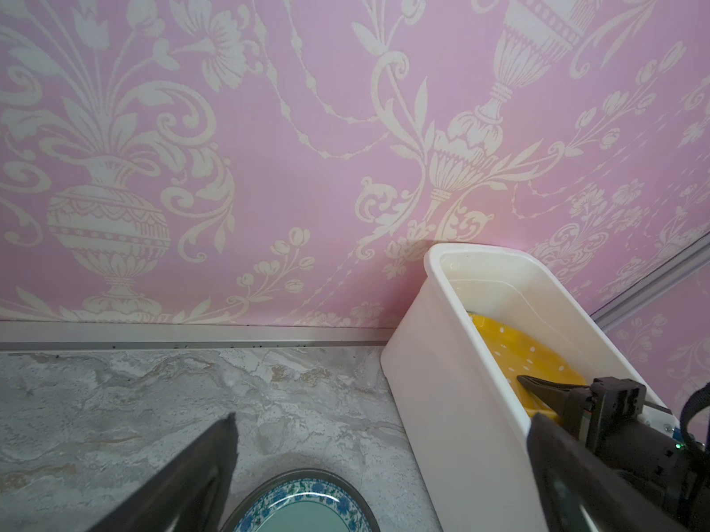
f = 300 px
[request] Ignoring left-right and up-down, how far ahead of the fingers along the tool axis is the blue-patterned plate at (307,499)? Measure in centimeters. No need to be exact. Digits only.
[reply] 10
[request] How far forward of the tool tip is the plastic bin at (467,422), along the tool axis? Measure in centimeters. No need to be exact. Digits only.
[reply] 13
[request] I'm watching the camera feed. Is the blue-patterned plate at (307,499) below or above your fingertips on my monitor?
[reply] below
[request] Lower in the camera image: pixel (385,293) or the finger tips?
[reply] the finger tips
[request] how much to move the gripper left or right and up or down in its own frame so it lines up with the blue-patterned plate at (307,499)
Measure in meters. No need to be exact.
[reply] left 0.07; down 0.22
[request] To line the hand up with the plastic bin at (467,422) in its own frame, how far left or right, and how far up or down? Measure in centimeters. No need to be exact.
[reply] right 8; down 17
